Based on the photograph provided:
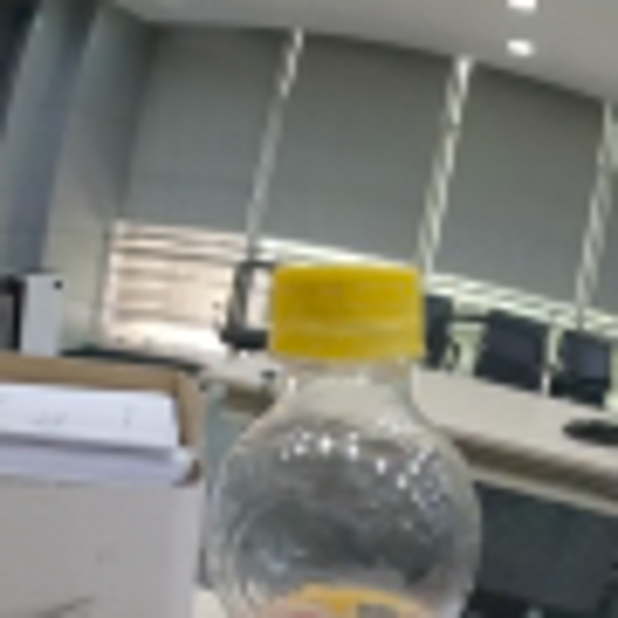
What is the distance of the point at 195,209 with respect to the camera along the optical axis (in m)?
5.030

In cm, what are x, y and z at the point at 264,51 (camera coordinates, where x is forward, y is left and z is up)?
(491.7, 40.6, 229.7)

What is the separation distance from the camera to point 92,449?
0.246 meters

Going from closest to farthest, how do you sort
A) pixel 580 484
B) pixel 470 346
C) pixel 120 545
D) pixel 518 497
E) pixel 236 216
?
pixel 120 545 < pixel 580 484 < pixel 518 497 < pixel 470 346 < pixel 236 216

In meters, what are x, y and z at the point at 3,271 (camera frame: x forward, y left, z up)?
(3.981, 2.204, 0.389)

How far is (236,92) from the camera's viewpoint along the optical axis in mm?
4951

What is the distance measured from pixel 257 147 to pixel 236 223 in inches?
26.30

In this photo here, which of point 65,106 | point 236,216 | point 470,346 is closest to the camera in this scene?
point 65,106

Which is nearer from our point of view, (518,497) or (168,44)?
(518,497)

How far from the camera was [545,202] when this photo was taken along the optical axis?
4.732 metres

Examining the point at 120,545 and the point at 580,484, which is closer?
the point at 120,545

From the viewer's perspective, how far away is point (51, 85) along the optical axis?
407.7 cm

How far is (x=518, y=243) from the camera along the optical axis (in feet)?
15.657

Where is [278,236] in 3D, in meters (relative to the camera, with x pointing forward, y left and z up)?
(4.970, 0.256, 0.610)

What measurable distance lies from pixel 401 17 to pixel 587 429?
11.915 feet

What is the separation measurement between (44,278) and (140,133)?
1878 mm

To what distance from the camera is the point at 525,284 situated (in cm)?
477.7

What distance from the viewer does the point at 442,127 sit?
15.723 ft

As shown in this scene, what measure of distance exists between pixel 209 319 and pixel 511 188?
2.743 metres

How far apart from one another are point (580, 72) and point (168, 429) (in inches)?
190.66

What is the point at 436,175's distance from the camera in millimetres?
4812

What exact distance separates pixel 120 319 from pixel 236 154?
68.26 inches
